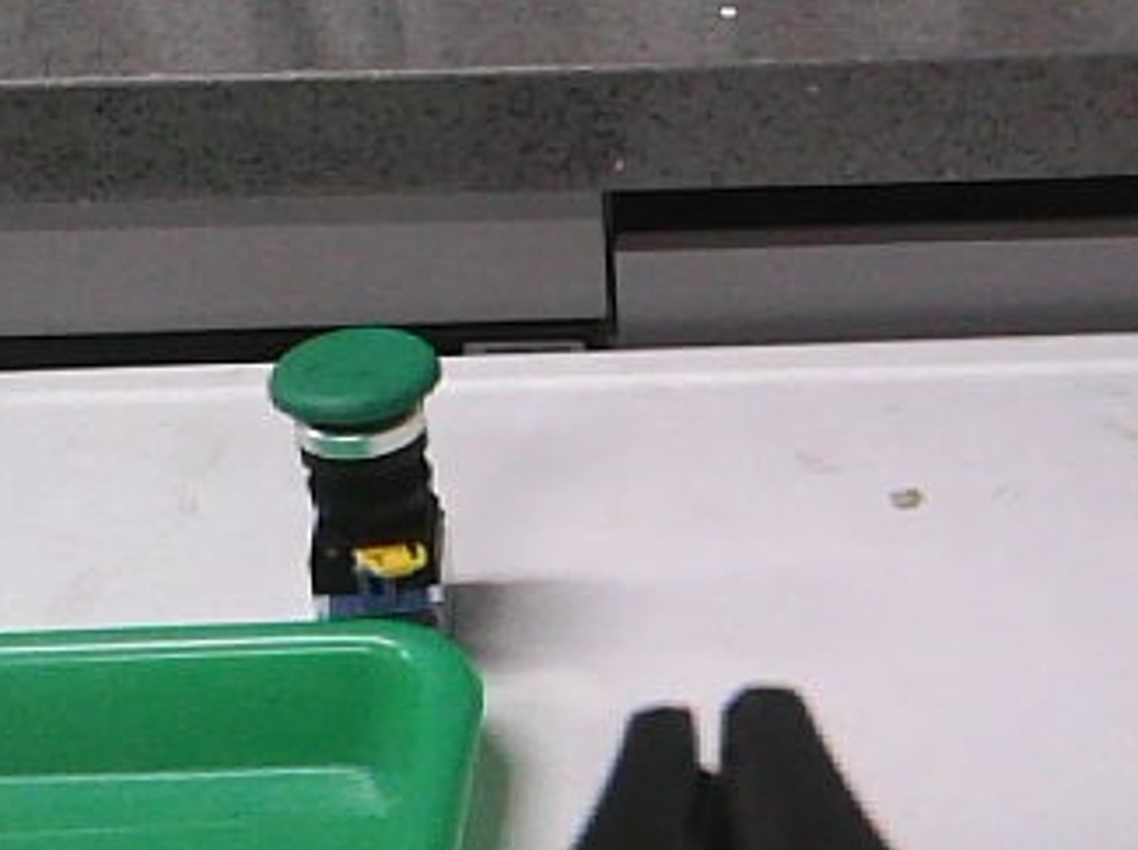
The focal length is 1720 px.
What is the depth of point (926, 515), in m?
0.470
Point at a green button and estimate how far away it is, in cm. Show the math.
Position in the image: (355, 379)
Edge pixels: (271, 379), (435, 379)
Size in the image = 435 − 271 = 164 px
Real size ≈ 3.7 cm
Depth = focal length × real size ÷ size in the image = 1720 × 3.7 ÷ 164 = 38.8 cm
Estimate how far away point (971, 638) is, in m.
0.422
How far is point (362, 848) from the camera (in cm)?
36.7
